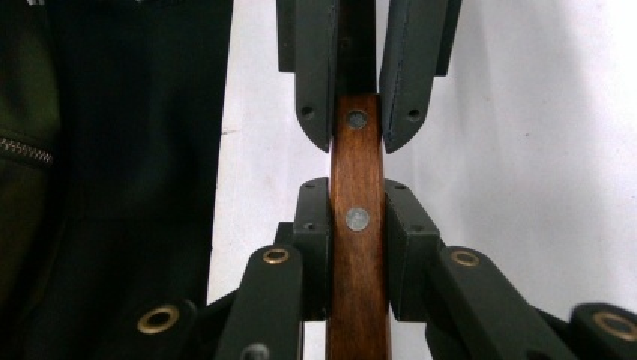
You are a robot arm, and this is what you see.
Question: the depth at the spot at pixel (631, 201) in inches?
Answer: 4.8 inches

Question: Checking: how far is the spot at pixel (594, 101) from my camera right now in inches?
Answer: 5.3 inches

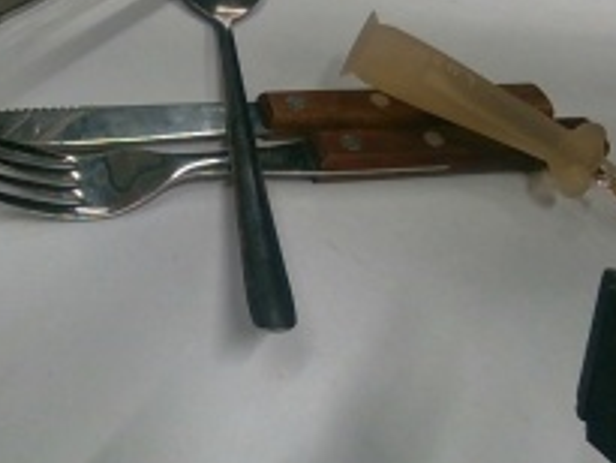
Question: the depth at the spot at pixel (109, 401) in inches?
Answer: 5.2 inches

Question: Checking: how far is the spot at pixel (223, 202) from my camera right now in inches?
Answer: 6.9 inches

